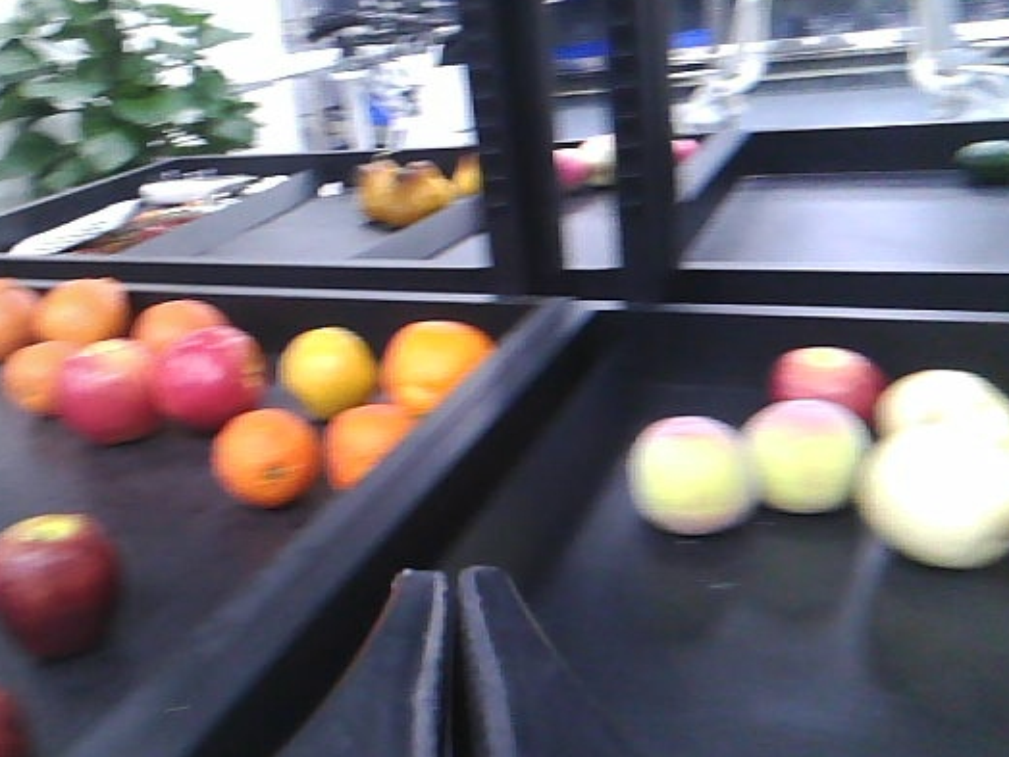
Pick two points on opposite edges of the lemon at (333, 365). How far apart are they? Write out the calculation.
True size: about 7.9 cm
Edges: (296, 400), (361, 340)
Size in the image = sqrt((361 - 296)^2 + (400 - 340)^2) = 88 px
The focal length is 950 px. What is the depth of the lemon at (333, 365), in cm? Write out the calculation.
Depth = focal length * true size / size in the image = 950 * 7.9 / 88 = 85.3 cm
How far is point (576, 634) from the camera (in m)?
0.553
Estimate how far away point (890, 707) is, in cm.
47.3
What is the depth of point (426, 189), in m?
1.507
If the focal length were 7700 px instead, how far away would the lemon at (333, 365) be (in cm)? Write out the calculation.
Depth = focal length * true size / size in the image = 7700 * 7.9 / 88 = 691.2 cm
